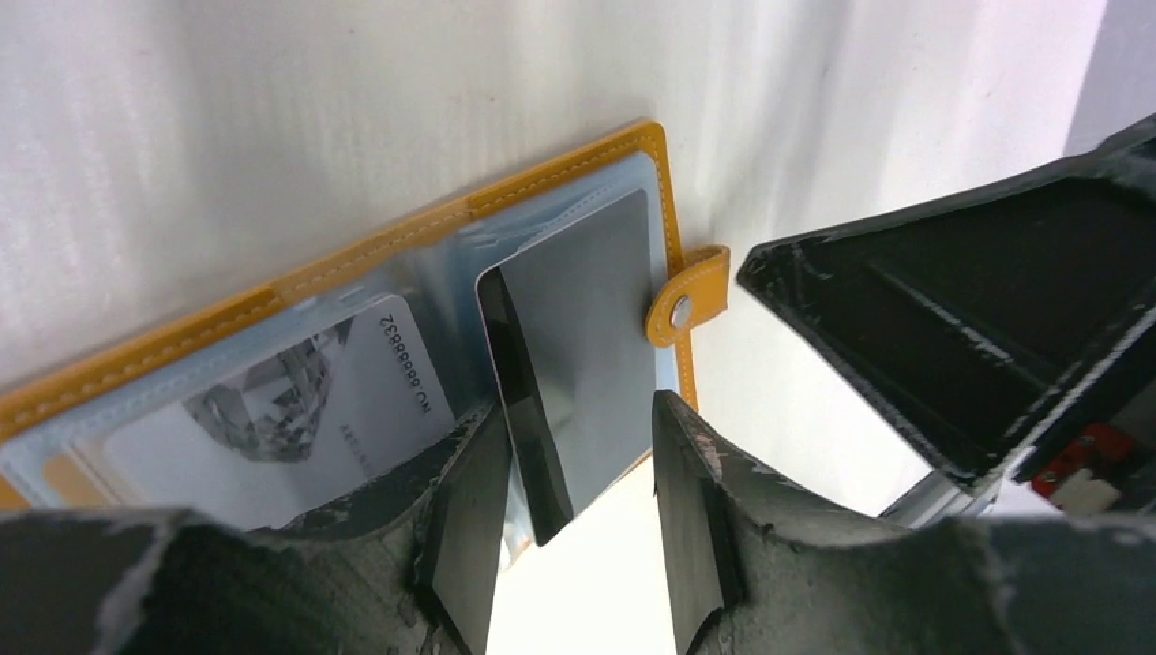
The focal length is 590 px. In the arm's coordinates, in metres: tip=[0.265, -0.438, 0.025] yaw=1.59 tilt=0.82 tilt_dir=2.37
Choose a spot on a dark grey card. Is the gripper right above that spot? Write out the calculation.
Dark grey card: pixel (586, 328)
Spot straight below the gripper: (570, 397)
Offset right in the picture ≈ 0.005 m
Offset up in the picture ≈ 0.018 m
Picture right, in the arm's axes = (cos(yaw), sin(yaw)) = (cos(1.59), sin(1.59)) = (-0.019, 1.000)
Picture up, in the arm's axes = (-sin(yaw), cos(yaw)) = (-1.000, -0.019)
Move = offset right × picture right + offset up × picture up = 0.005 × (-0.019, 1.000) + 0.018 × (-1.000, -0.019) = (-0.018, 0.005) m
New position = tip + move = (0.265, -0.438) + (-0.018, 0.005) = (0.247, -0.433) m
Length of the move = √((-0.018)² + 0.005²) = 0.019 m
Lined up (within 0.02 m)? 0.019 < 0.02, so yes
